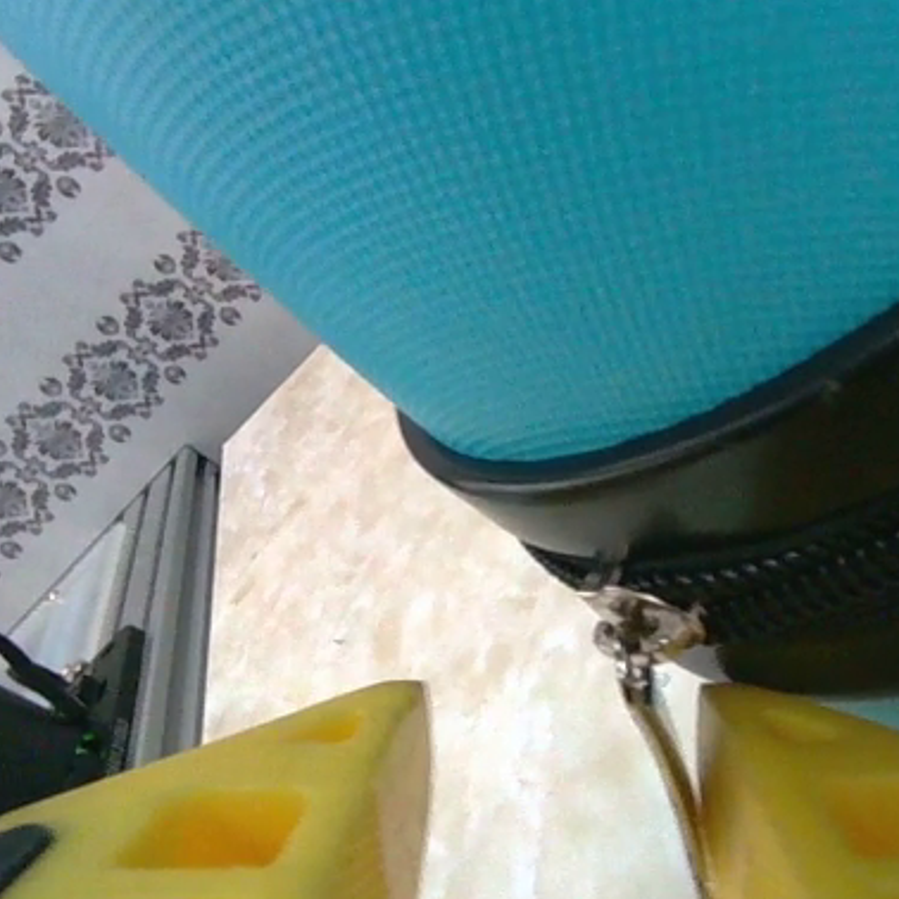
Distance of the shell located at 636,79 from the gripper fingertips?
0.066m

